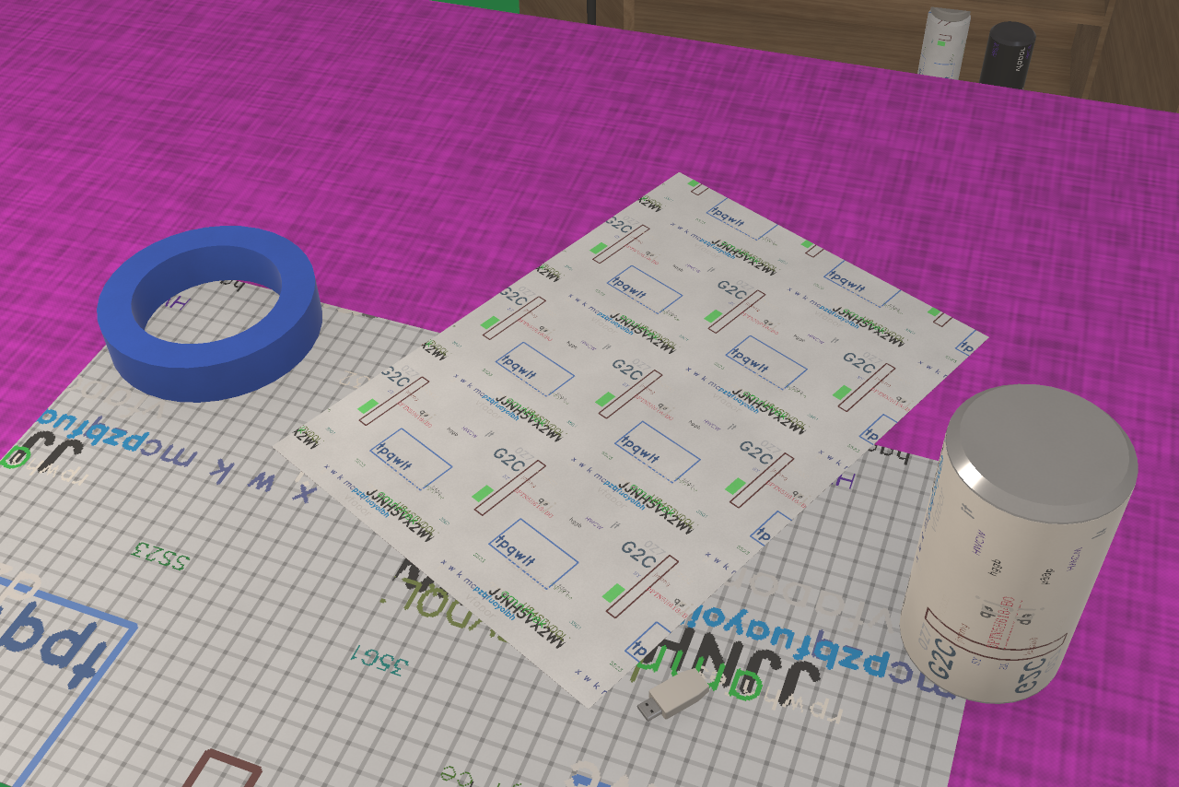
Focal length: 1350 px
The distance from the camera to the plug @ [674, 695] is 53.9 centimeters.
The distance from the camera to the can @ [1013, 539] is 46.5 centimeters.
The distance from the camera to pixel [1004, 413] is 48.5 centimeters.
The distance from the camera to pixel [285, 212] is 77.4 centimeters.
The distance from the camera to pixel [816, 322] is 70.0 centimeters.
